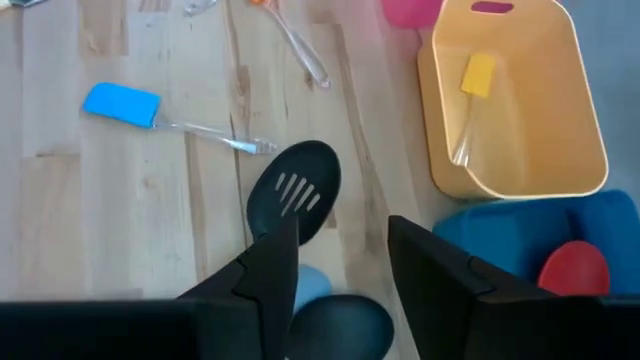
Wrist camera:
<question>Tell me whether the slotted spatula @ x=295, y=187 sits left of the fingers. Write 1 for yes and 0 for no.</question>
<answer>1</answer>
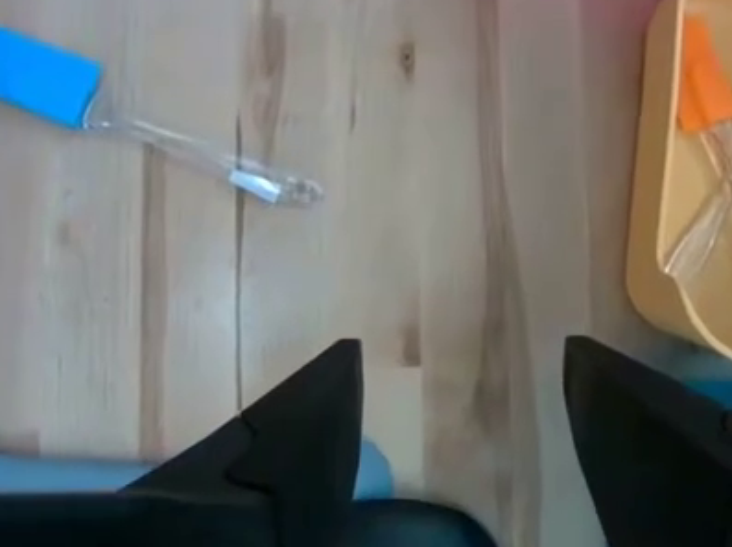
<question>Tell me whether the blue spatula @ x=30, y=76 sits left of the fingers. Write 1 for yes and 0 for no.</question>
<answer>1</answer>
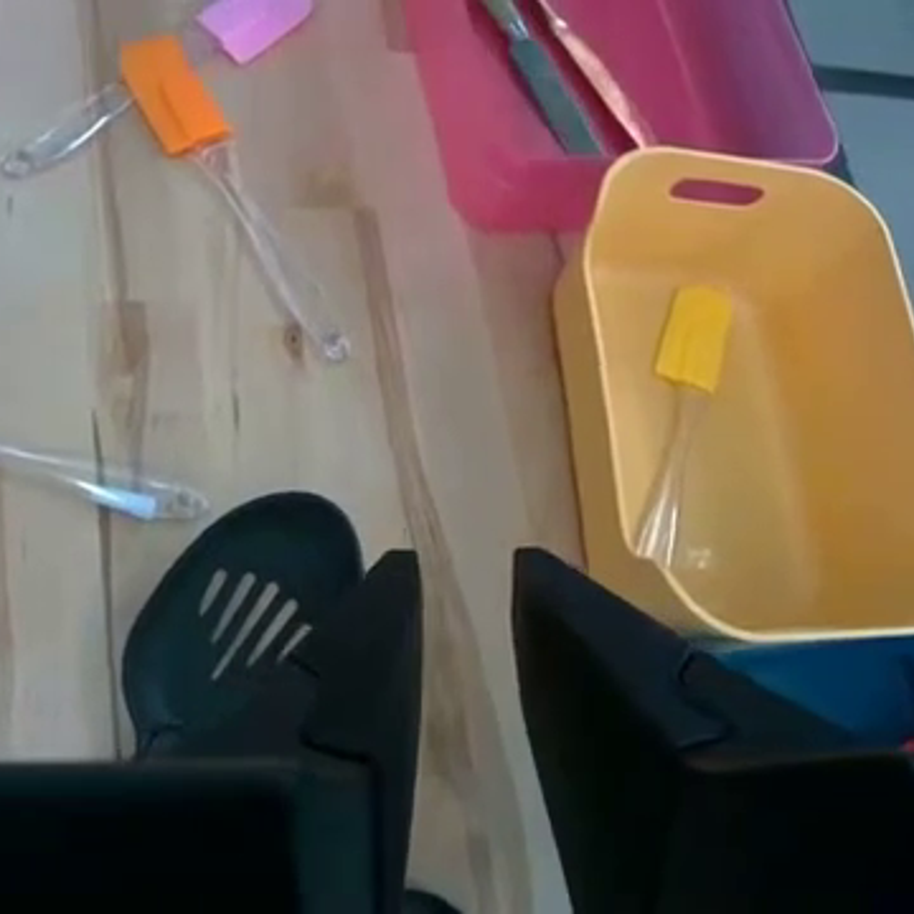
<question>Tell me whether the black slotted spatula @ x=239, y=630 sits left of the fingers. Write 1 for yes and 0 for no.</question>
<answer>1</answer>
